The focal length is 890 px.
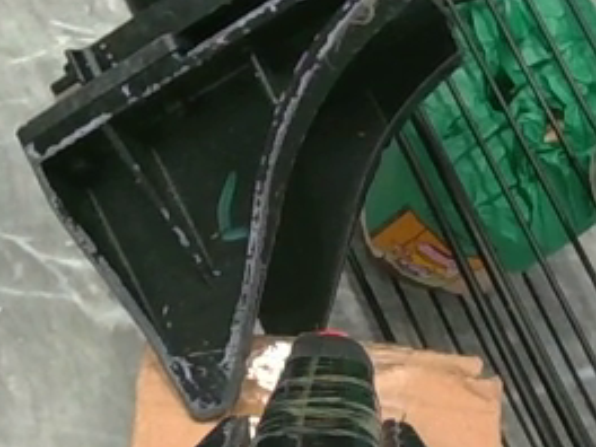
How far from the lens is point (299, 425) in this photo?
0.411ft

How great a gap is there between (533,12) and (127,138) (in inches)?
9.38

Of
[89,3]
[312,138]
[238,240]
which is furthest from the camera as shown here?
[89,3]

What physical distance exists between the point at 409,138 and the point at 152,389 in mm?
180

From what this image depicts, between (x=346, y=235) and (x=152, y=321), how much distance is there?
8.4cm

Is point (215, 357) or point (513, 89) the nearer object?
point (215, 357)

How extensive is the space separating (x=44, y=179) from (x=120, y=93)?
29mm

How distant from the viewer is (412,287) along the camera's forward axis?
0.48m

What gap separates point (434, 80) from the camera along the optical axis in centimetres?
28.6

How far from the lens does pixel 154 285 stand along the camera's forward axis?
23.2 cm

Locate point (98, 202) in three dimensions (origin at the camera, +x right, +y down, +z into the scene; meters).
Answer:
(-0.051, -0.005, 0.234)

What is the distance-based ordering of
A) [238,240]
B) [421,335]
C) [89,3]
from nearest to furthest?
1. [238,240]
2. [421,335]
3. [89,3]

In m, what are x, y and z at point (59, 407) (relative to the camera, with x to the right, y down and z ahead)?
(-0.120, 0.093, 0.446)

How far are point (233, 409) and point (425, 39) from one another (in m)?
0.12

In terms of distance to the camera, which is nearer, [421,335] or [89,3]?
[421,335]

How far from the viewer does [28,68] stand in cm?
51.6

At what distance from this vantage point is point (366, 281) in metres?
0.48

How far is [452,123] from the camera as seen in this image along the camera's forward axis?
38.3cm

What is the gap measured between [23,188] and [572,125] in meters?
0.29

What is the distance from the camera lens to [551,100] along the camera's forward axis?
39.6 cm

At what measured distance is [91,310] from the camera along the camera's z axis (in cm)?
46.7

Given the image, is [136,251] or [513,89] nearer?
[136,251]

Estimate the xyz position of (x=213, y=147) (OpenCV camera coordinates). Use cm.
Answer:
(-2.1, -1.8, 22.6)
